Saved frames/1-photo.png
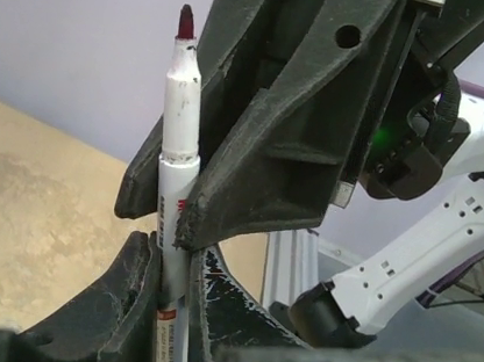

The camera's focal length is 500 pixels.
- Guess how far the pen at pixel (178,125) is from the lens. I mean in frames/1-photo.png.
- about 4.4 inches
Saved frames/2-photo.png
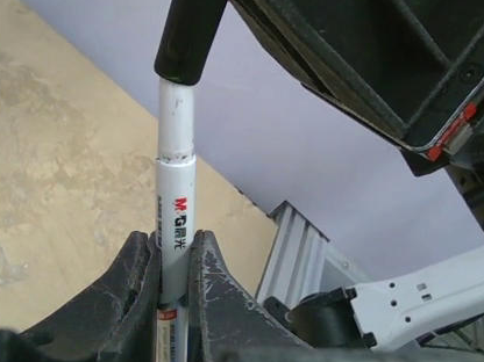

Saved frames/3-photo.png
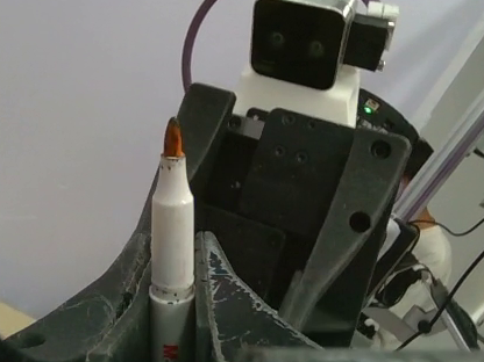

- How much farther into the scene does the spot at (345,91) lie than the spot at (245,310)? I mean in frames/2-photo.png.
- about 1.6 inches
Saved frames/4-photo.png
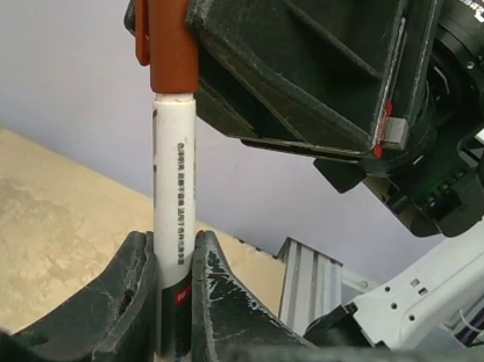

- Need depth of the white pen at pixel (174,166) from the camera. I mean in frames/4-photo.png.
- about 4.5 inches
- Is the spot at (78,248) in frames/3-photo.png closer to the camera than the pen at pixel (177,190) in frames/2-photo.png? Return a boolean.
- false
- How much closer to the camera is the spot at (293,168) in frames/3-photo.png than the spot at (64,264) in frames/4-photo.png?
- 15.4 inches
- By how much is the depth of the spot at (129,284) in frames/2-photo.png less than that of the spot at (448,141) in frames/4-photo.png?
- 7.2 inches
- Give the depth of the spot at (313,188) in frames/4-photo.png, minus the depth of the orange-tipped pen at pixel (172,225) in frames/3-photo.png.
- 27.1 inches
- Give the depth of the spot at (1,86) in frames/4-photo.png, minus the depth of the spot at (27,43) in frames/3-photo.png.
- 5.6 inches
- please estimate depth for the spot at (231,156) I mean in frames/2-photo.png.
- about 31.5 inches
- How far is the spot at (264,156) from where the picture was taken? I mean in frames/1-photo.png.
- about 5.5 inches
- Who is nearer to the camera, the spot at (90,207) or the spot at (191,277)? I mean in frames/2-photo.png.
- the spot at (191,277)
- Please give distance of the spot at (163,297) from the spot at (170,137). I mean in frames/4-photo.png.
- about 1.5 inches
